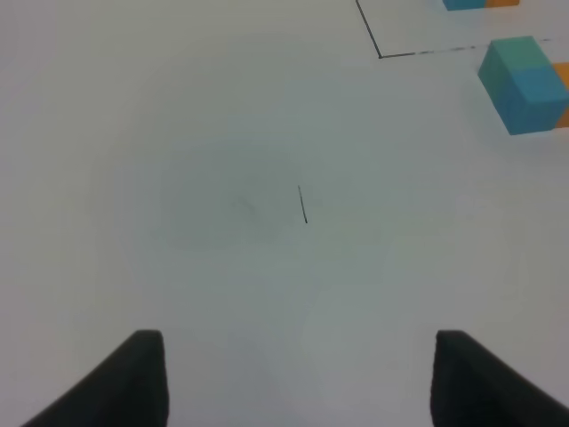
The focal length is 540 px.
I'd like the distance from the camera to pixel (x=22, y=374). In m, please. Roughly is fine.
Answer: ~0.33 meters
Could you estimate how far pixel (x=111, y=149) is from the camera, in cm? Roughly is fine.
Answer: ~43 centimeters
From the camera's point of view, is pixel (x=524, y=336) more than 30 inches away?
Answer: Nope
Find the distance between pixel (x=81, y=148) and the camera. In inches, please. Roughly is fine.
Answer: ~17 inches
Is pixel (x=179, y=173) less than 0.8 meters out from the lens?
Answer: Yep
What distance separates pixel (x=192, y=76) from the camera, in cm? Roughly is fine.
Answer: ~48 centimeters
